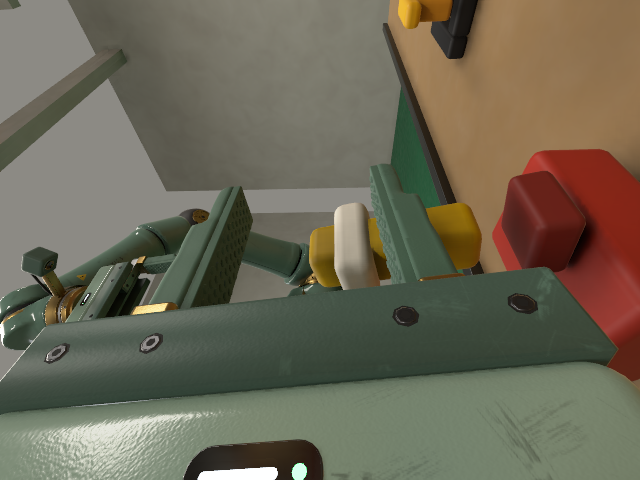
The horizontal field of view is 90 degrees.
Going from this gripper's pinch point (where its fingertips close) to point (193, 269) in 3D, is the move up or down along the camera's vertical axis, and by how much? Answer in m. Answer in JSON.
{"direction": "down", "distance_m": 0.031}

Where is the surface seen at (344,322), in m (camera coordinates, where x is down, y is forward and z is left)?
(0.016, 0.061, -0.005)

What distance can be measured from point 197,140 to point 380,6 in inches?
132.63

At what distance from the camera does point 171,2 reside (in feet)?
12.992

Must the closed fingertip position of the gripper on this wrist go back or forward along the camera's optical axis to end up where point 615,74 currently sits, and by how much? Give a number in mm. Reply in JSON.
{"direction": "forward", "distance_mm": 37}

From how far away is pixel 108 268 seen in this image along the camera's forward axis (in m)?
0.425

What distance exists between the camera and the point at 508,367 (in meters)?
0.051

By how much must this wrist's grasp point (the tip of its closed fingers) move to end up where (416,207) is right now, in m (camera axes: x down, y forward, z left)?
(0.010, -0.042, -0.038)

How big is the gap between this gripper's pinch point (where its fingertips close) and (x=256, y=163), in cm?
580.5

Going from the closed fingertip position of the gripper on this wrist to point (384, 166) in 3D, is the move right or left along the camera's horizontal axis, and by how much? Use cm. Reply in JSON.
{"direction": "right", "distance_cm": 3.3}

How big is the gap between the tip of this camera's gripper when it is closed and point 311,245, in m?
0.026

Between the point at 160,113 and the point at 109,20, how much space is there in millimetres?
1257

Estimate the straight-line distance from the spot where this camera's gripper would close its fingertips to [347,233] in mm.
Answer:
26

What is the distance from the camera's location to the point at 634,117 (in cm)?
17.7

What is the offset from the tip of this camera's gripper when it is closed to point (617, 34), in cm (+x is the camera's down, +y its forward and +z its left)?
(-9.8, 3.6, -17.9)

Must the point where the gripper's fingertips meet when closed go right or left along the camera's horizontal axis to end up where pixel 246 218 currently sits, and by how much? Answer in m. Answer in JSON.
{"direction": "left", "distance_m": 0.028}

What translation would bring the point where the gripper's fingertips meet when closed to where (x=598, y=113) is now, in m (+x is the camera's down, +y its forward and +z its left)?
(-0.058, 0.050, -0.180)

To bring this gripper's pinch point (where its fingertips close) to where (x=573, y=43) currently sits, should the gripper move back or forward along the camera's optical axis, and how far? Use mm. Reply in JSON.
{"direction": "forward", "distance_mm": 70}

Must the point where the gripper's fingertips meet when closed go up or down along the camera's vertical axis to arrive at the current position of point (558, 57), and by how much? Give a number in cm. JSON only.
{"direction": "up", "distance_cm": 11.3}

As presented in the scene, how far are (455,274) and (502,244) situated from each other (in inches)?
5.78
